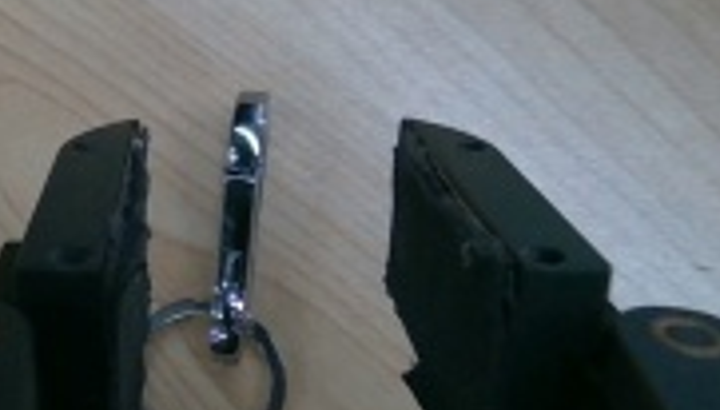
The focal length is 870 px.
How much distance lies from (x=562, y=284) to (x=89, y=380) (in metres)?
0.041

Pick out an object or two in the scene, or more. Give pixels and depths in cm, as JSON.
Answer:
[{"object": "carabiner", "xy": [240, 212], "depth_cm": 15.2}]

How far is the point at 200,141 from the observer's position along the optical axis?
16.6cm

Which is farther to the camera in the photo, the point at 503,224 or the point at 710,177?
the point at 710,177

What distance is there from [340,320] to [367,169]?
1.15 inches

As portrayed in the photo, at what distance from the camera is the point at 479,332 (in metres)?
0.082

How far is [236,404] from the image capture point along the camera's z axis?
16.1cm

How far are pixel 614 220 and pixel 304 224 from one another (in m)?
0.058

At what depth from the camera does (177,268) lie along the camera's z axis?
0.163 meters

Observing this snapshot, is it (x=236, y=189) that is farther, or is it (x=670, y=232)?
(x=670, y=232)

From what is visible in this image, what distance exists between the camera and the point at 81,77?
165 mm

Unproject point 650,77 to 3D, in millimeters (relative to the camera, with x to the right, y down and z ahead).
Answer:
(55, -25, 178)

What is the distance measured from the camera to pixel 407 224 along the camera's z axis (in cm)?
10.0

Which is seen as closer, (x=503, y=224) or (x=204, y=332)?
(x=503, y=224)

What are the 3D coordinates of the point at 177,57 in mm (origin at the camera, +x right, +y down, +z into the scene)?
(-36, -29, 168)

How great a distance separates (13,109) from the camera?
163 mm

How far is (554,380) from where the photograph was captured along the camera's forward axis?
3.14 inches

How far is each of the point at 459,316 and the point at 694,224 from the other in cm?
10.3
